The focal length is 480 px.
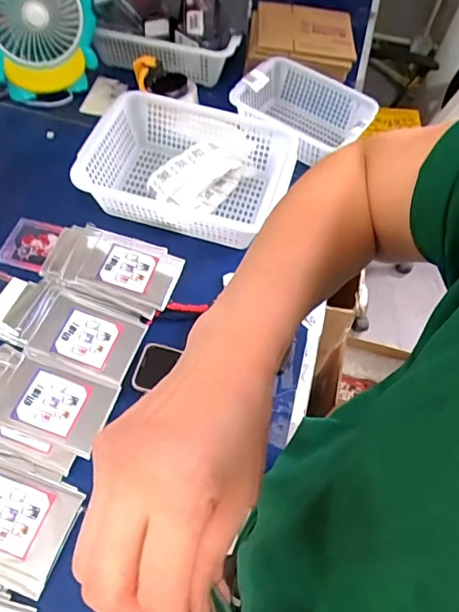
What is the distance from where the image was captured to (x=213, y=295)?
2.736ft

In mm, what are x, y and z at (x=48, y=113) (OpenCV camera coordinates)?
(-382, -407, 1012)

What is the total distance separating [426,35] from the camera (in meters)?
2.15

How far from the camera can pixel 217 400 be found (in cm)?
21.6

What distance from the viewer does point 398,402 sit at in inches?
9.33

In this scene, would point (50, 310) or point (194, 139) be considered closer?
point (50, 310)

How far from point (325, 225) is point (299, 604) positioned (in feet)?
0.73

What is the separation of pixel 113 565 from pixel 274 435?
1.757ft

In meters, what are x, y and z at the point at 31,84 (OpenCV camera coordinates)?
(-0.436, -0.488, 1.057)

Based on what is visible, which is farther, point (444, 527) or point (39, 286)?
point (39, 286)

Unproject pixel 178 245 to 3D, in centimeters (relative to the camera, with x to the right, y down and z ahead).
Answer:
(-9.2, -11.0, 86.2)

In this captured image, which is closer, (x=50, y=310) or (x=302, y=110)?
(x=50, y=310)

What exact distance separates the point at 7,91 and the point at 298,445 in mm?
991

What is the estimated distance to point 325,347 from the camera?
1.12 m

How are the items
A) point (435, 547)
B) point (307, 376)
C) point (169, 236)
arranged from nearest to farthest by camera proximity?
point (435, 547)
point (307, 376)
point (169, 236)

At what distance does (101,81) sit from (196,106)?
0.32m

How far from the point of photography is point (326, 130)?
109.1 cm

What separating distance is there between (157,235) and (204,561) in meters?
0.72

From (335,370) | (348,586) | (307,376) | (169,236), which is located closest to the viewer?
(348,586)

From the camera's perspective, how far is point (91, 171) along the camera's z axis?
33.39 inches

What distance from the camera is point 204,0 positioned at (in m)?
1.00

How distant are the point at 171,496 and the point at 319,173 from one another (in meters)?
0.24

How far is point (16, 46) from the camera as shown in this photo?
39.68 inches
